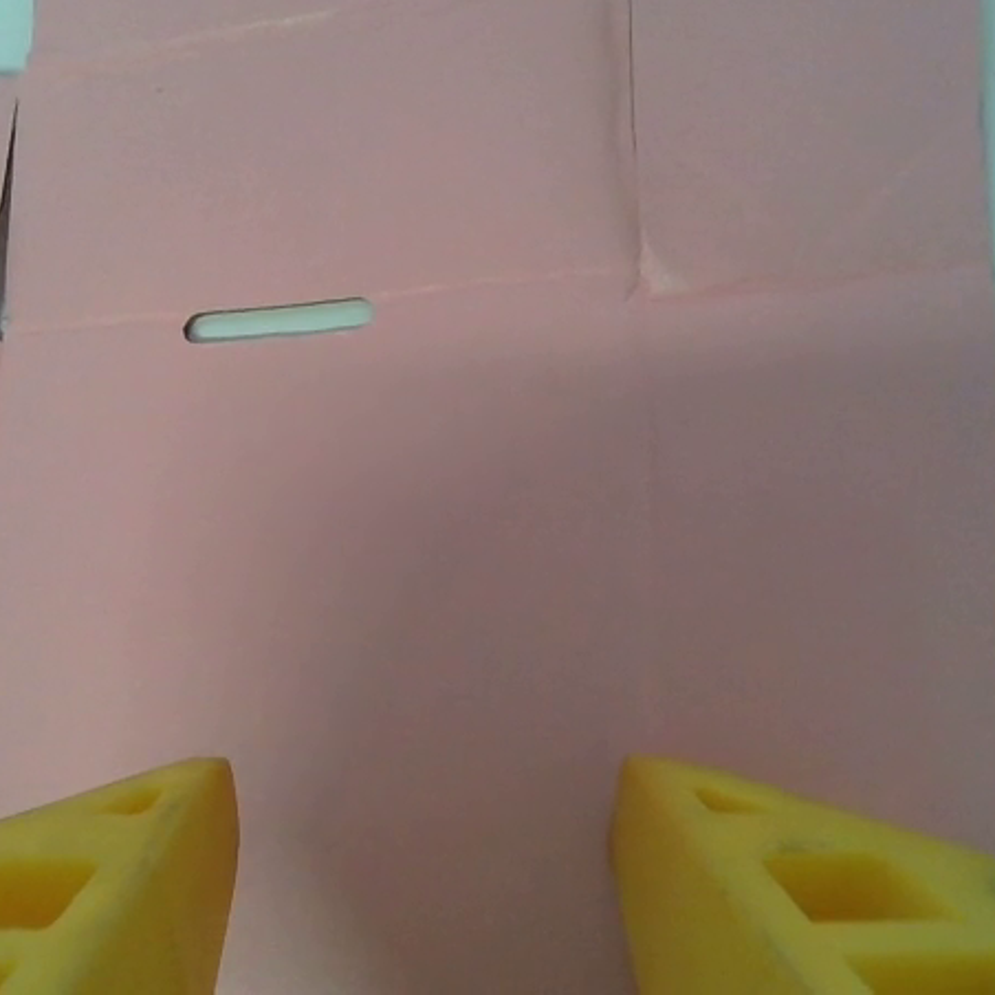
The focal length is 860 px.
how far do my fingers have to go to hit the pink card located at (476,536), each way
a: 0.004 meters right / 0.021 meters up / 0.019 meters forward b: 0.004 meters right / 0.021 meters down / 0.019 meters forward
a: 0.004 meters right / 0.021 meters up / 0.019 meters forward
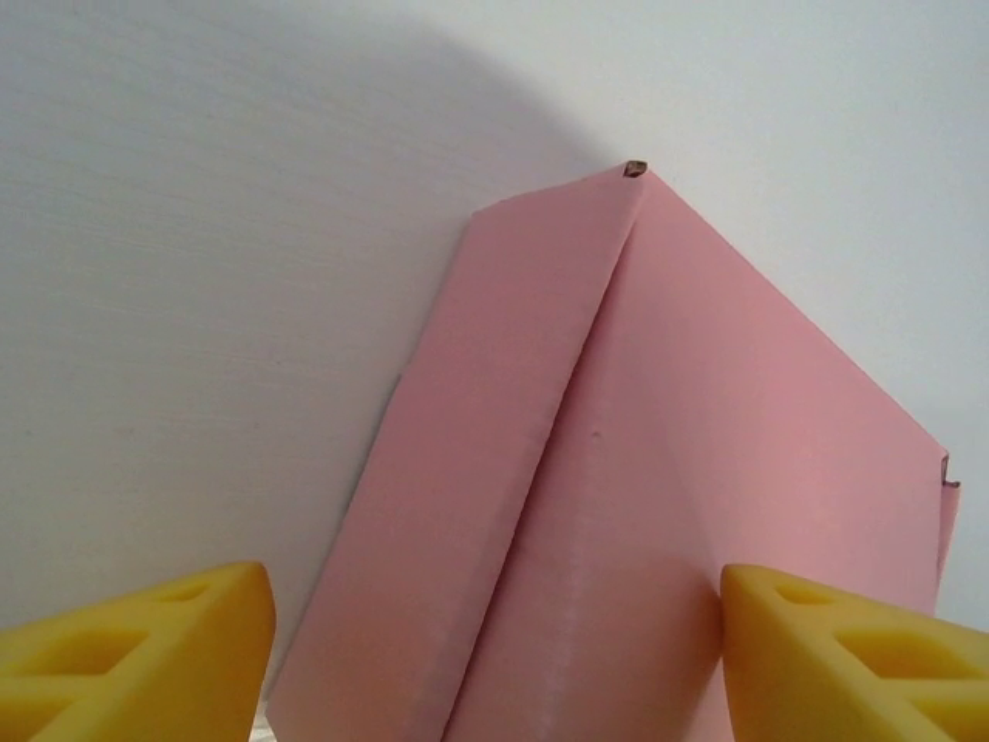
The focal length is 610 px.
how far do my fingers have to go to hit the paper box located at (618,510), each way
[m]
0.017 meters right / 0.014 meters up / 0.003 meters forward
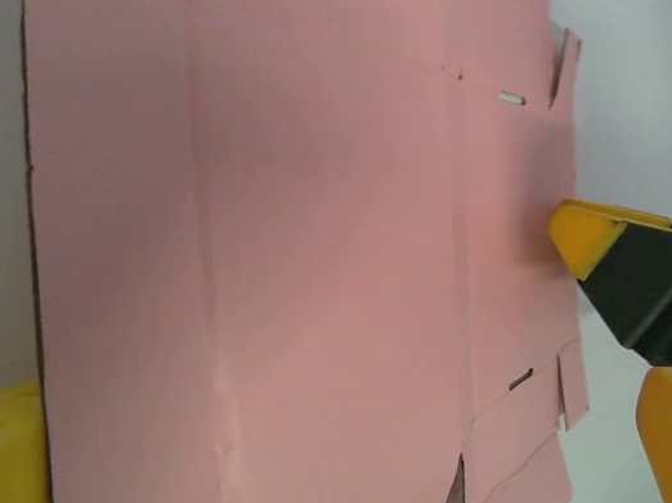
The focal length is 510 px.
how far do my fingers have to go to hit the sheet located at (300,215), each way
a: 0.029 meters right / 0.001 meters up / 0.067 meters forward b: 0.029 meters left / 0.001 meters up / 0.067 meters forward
b: 0.029 meters left / 0.001 meters up / 0.067 meters forward
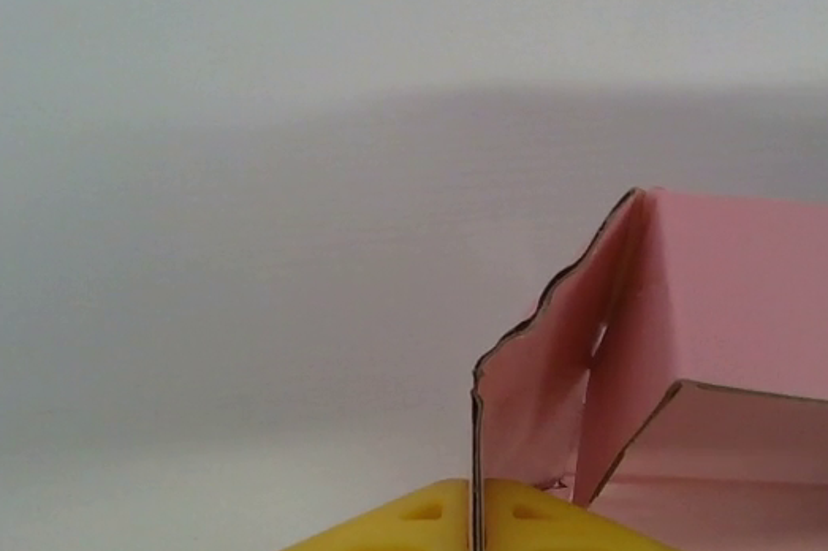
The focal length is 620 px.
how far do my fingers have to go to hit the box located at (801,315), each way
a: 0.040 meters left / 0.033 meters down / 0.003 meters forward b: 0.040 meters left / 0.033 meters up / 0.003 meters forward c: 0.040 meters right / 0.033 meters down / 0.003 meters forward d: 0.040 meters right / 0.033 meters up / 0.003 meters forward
d: 0.040 meters right / 0.033 meters up / 0.003 meters forward
